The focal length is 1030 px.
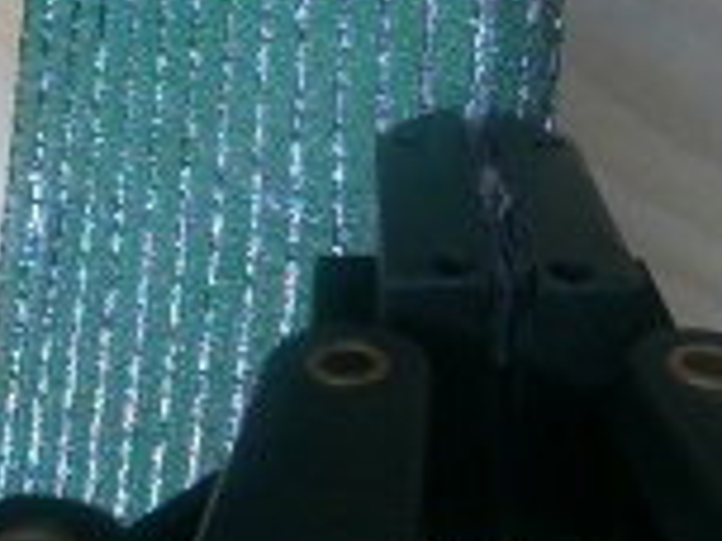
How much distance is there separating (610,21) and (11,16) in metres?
0.116

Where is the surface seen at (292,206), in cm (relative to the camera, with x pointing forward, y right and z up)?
(12.6, -0.8, 0.8)

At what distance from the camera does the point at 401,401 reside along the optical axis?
72 mm

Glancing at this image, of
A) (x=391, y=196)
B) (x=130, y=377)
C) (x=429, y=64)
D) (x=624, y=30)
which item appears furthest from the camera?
(x=624, y=30)

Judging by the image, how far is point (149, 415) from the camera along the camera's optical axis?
0.456 ft

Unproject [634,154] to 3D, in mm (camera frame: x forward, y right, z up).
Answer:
(186, 50, 21)

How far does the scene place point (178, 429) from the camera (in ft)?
0.446

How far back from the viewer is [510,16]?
0.361 feet

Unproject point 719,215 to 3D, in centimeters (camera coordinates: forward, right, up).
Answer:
(18.5, 6.4, 1.0)

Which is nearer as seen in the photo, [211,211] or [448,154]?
[448,154]

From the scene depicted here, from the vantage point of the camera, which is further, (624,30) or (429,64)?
(624,30)

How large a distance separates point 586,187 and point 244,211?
51 mm

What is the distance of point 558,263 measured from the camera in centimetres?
8.2

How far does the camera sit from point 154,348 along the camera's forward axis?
139mm

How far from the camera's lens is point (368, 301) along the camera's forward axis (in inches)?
3.62

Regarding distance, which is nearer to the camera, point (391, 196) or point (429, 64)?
point (391, 196)

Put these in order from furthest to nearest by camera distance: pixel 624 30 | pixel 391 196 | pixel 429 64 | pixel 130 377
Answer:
pixel 624 30, pixel 130 377, pixel 429 64, pixel 391 196

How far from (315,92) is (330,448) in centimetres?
6.6

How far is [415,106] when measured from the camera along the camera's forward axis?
117 millimetres

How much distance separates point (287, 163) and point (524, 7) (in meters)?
0.035

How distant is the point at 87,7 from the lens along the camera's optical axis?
145 millimetres
